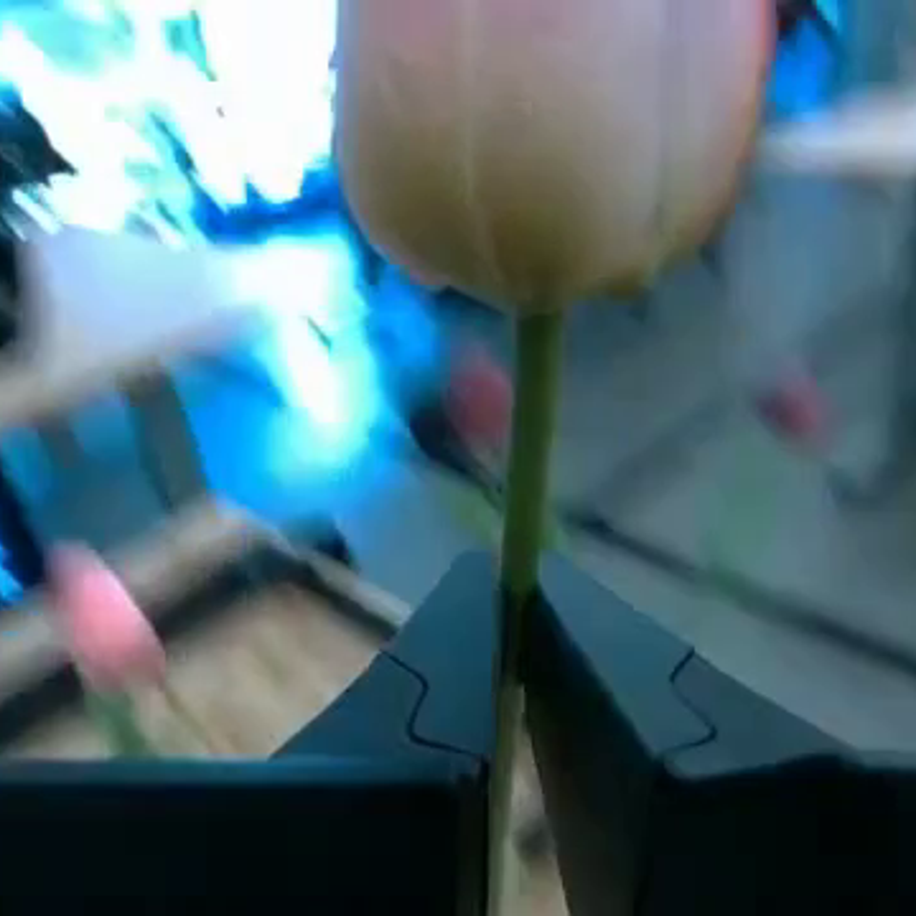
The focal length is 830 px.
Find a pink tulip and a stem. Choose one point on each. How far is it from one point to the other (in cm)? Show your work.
Pink tulip: at (548, 115), depth: about 7.5 cm
Stem: at (543, 326), depth: about 8.9 cm
Difference across the image: about 1.7 cm
Depth difference = 8.9 - 7.5 = 1.4 cm
Total distance = sqrt(difference across the image^2 + depth difference^2) = sqrt(1.7^2 + 1.4^2) = 2.2 cm
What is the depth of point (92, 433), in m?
2.854
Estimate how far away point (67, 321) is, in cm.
164.0
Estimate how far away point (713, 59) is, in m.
0.076
